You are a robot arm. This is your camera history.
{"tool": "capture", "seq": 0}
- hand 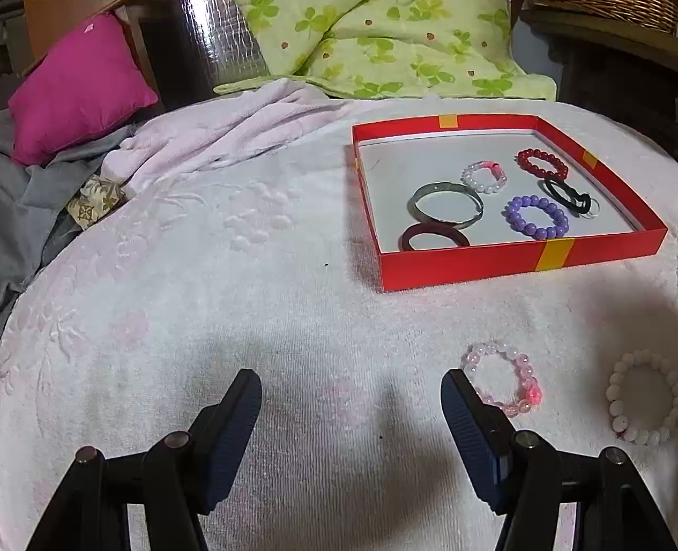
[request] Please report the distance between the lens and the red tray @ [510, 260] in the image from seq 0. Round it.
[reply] 20 cm
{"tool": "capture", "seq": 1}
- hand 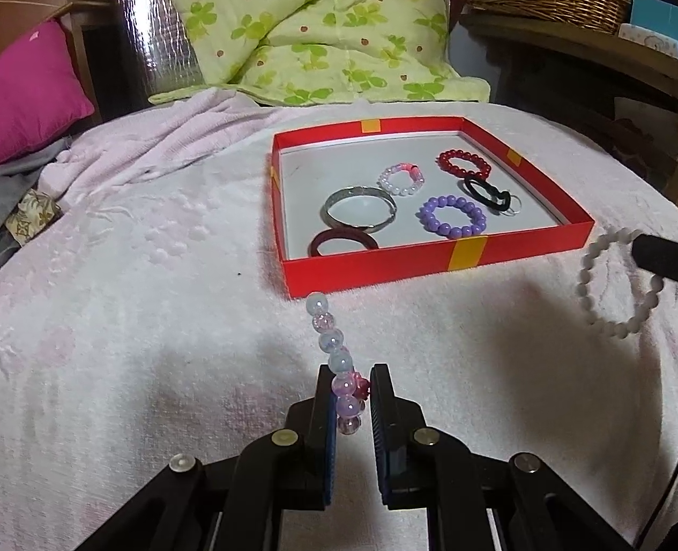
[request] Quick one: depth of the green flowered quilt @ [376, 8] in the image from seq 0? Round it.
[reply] 67 cm
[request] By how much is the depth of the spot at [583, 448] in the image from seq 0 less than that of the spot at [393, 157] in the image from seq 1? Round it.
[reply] 24 cm
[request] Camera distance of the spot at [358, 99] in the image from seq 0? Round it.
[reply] 63 cm
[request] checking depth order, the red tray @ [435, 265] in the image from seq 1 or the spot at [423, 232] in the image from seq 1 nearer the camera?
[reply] The red tray @ [435, 265] in the image from seq 1
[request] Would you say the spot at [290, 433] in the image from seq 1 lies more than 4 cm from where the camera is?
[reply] Yes
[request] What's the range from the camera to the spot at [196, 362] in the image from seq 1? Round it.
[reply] 19 cm
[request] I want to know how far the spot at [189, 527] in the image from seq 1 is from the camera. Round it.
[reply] 5 cm
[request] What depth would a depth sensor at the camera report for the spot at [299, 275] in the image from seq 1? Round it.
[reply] 21 cm
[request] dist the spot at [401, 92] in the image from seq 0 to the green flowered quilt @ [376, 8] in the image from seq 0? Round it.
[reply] 34 cm
